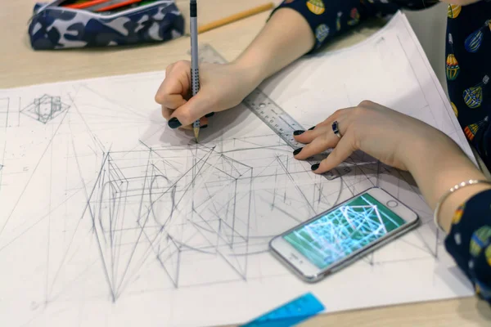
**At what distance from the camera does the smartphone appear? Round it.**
71 cm from the camera.

